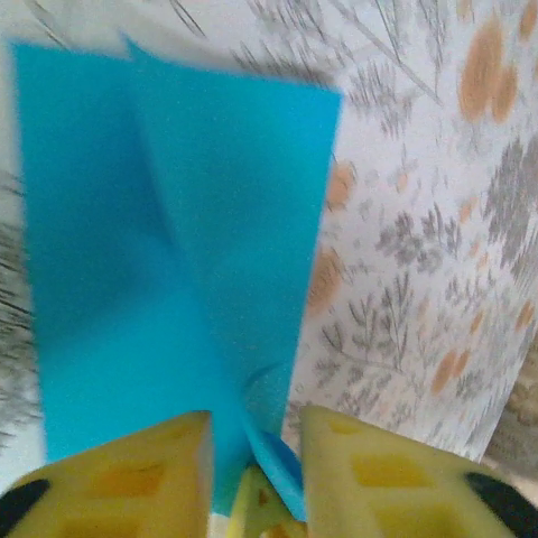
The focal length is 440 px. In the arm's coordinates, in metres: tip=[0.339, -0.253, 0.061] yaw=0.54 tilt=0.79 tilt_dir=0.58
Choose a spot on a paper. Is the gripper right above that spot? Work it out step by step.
Paper: pixel (167, 224)
Spot straight below the gripper: (147, 351)
Gap right in the image ≈ 0.009 m
Gap up in the image ≈ 0.035 m
Image right, in the arm's axes = (cos(yaw), sin(yaw)) = (cos(0.54), sin(0.54)) = (0.858, 0.514)
Image up, in the arm's axes = (-sin(yaw), cos(yaw)) = (-0.514, 0.858)
Move = gap right × image right + gap up × image up = 0.009 × (0.858, 0.514) + 0.035 × (-0.514, 0.858) = (-0.010, 0.035) m
Target = tip + move = (0.339, -0.253) + (-0.010, 0.035) = (0.329, -0.218) m
Length of the move = √((-0.010)² + 0.035²) = 0.036 m
Lined up (within 0.02 m)? 0.036 ≥ 0.02, so no
